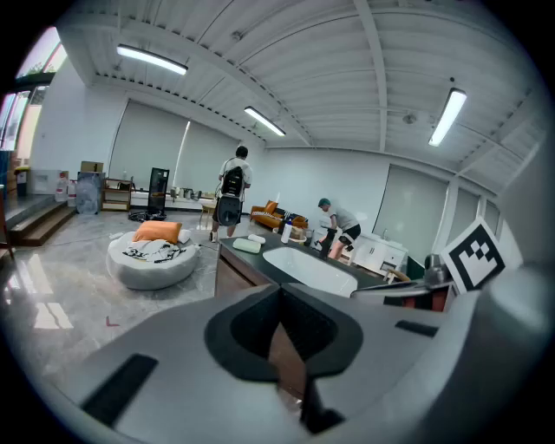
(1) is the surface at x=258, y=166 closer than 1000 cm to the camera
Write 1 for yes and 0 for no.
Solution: 1
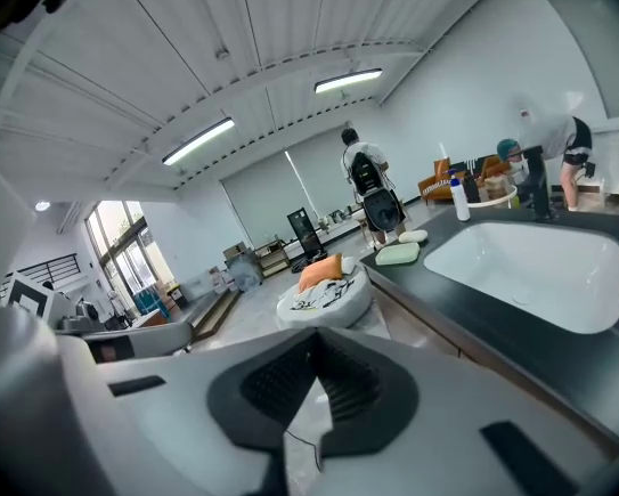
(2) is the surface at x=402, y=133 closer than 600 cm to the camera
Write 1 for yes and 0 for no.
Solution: 1
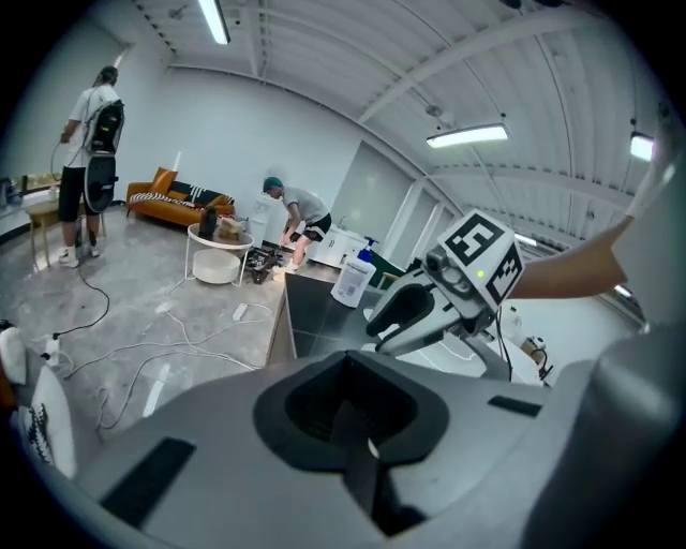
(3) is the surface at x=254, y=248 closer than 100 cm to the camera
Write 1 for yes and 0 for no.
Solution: 0
